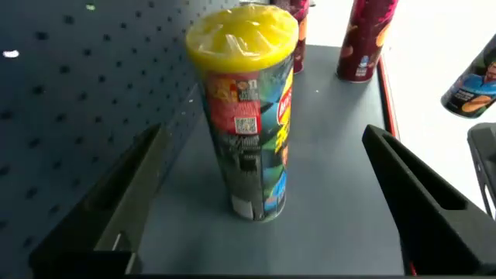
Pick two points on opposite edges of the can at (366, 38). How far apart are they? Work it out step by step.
Actual size: about 6.2 cm
Endpoints: (346, 32), (383, 44)
Apparent size = sqrt((383 - 346)^2 + (44 - 32)^2) = 39 px
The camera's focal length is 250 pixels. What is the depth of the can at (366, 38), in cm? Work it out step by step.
Depth = focal length * actual size / apparent size = 250 * 6.2 / 39 = 39.7 cm
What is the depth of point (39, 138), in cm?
18.4
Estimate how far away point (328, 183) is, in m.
0.314
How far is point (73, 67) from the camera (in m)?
0.204
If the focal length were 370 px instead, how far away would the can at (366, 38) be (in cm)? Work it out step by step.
Depth = focal length * actual size / apparent size = 370 * 6.2 / 39 = 58.8 cm
